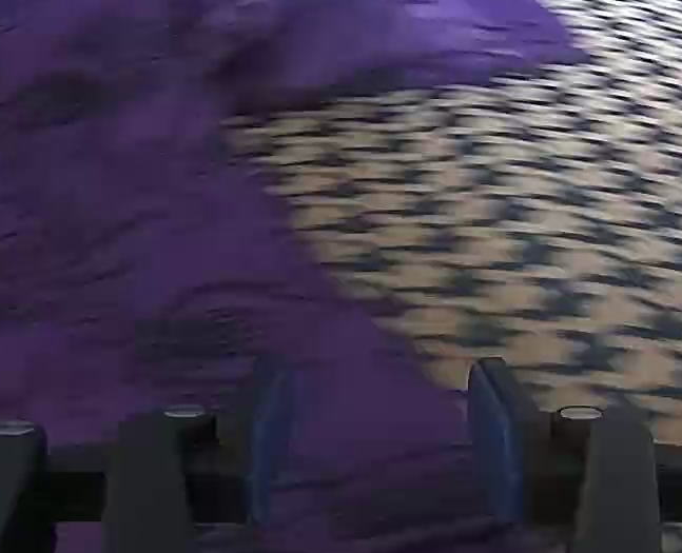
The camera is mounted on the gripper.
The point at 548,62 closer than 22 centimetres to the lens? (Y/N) N
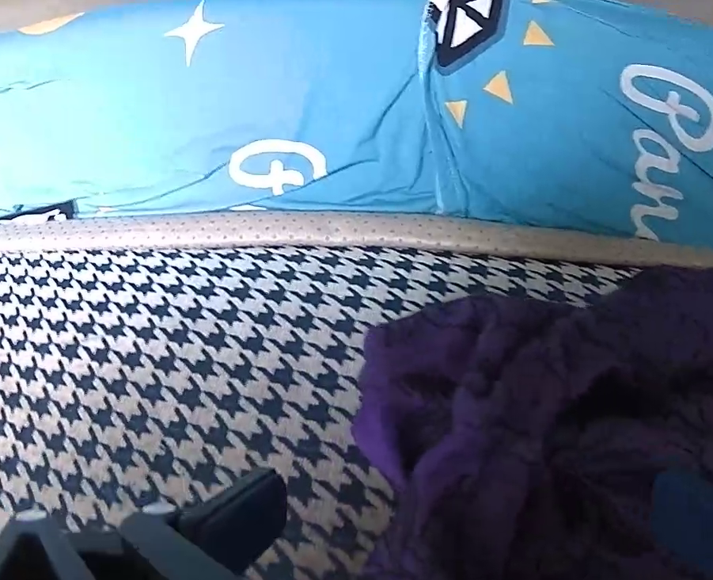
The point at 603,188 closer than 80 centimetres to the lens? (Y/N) Y
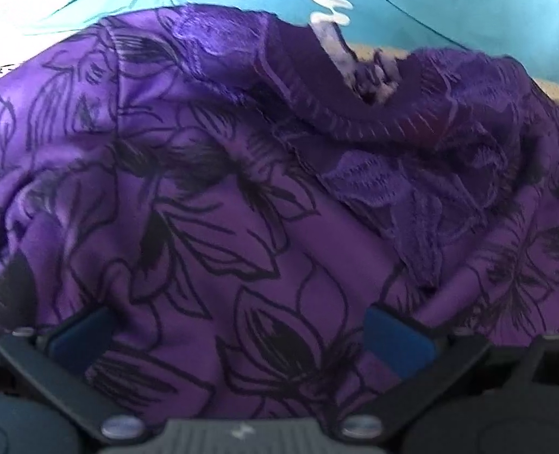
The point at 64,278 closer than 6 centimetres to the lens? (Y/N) N
